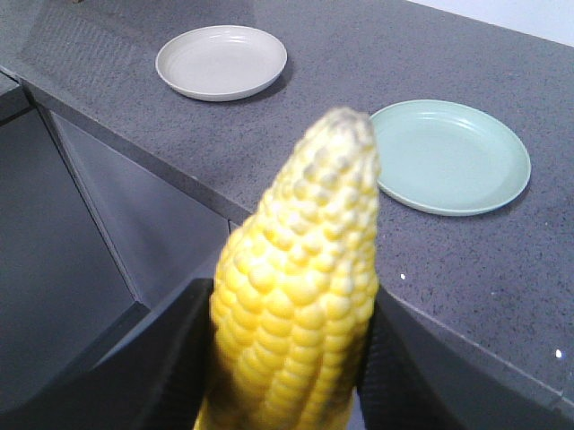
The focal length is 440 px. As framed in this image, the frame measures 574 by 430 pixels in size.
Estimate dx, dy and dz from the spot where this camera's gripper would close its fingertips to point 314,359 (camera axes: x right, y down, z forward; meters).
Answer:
(0.006, 0.005, -0.025)

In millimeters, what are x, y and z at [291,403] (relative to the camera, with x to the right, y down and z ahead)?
(1, 46, 99)

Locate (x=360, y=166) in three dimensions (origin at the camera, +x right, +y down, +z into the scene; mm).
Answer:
(15, -7, 90)

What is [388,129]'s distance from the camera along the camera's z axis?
580mm

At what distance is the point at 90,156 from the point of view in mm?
753

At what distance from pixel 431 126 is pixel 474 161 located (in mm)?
76

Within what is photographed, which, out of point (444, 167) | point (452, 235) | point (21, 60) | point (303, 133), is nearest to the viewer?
point (452, 235)

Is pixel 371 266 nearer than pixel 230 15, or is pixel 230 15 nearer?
pixel 371 266

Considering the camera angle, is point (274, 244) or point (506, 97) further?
point (506, 97)

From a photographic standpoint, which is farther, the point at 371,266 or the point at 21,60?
the point at 21,60

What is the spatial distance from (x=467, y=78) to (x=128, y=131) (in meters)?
0.51

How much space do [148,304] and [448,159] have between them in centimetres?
94.0

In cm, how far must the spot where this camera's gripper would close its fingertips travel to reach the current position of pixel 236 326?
2.6

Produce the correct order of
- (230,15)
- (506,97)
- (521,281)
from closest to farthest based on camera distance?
(521,281) < (506,97) < (230,15)

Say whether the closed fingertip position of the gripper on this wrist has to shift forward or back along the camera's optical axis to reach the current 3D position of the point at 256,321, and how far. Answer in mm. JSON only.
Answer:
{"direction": "back", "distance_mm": 26}

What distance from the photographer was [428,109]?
597 millimetres

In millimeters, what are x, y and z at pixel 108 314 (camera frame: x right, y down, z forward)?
(-484, 313, 1195)

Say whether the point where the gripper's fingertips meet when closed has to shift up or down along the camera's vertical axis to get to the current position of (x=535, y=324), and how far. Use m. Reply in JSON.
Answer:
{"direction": "down", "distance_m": 0.086}

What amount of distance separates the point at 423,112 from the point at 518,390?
1.151ft

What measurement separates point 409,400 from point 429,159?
1.666 ft

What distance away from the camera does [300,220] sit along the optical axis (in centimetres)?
9.1

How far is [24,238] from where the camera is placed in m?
0.85

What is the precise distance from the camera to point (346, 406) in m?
0.11

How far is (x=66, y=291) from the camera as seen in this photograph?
1016mm

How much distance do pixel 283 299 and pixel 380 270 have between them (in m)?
0.37

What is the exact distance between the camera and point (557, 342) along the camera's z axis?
1.302 feet

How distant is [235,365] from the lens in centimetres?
9.9
